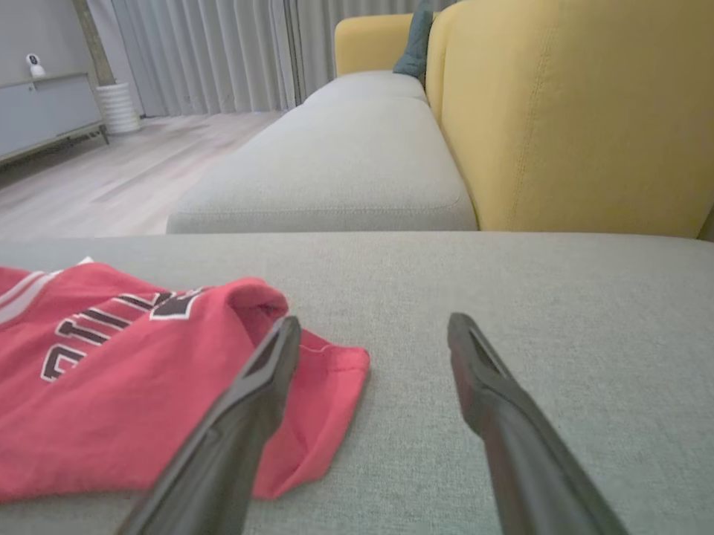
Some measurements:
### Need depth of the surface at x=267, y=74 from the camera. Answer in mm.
3563 millimetres

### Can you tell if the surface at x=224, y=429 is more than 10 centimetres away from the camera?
No

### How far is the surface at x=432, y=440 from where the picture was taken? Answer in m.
0.198 metres

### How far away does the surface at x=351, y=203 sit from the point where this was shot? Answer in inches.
24.6 inches

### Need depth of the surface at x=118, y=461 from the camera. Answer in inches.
7.0 inches

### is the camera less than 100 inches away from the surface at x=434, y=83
Yes

